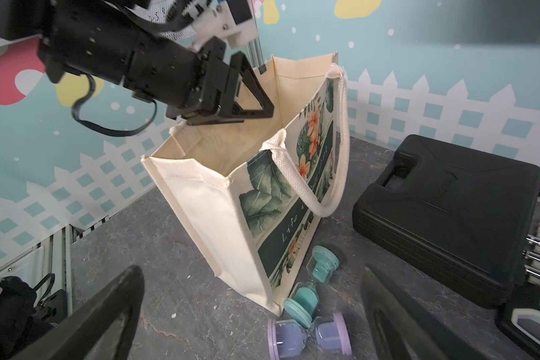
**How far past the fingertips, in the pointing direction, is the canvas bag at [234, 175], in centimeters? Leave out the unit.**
11

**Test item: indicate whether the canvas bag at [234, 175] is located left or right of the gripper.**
left

